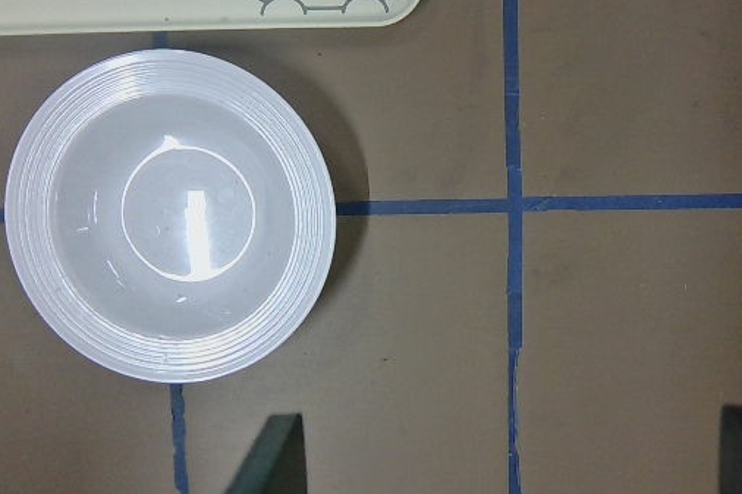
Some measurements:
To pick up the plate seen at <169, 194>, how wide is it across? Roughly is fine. Approximately 219 millimeters
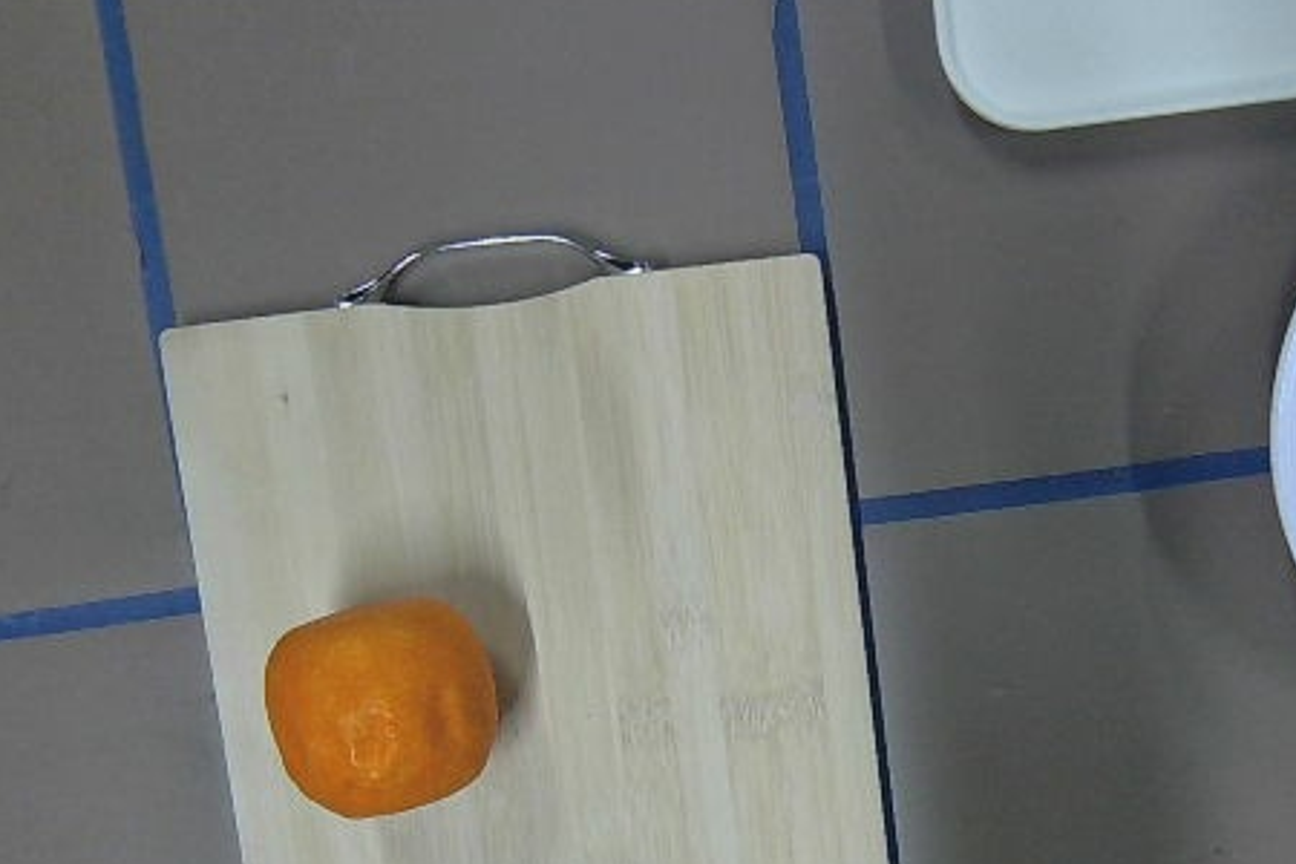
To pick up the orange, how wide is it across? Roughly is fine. Approximately 73 millimeters
